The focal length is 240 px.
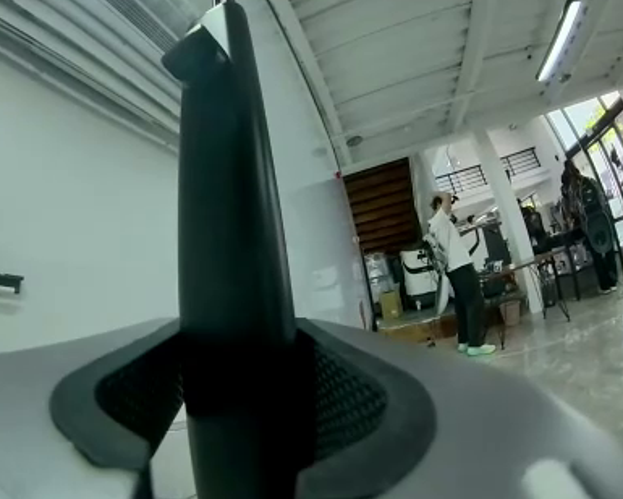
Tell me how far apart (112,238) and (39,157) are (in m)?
0.744

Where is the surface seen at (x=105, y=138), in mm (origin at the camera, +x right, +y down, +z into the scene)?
(-1557, -820, 1305)

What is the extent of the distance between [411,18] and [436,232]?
1.983 meters

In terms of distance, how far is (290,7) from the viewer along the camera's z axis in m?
1.138

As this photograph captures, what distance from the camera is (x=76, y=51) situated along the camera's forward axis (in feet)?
2.460

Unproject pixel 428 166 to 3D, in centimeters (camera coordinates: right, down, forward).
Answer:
(178.1, -116.3, 350.0)

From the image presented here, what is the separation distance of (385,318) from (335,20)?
141.11 inches

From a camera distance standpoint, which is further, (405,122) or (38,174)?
(405,122)

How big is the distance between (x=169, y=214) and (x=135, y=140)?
2.488 feet

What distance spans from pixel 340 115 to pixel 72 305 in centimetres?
307.6

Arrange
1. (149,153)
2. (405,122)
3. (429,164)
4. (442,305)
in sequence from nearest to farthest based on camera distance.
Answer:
(149,153) < (442,305) < (405,122) < (429,164)

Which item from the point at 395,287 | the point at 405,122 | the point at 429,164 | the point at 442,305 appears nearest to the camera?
the point at 442,305

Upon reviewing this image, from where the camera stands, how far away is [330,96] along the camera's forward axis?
7.454 ft

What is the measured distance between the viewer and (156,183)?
1807 mm

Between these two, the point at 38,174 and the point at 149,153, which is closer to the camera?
the point at 38,174

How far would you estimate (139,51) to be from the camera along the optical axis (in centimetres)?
105.2

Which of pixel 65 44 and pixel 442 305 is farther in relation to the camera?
pixel 442 305

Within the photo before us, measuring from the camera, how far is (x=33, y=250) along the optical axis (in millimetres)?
796

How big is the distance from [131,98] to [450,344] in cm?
399.9

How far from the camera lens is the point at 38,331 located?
785 millimetres

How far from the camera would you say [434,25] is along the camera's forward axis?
1.580 metres

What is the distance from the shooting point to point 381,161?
138.92 inches

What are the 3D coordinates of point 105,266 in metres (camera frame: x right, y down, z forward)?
(-1.334, 0.174, 1.266)
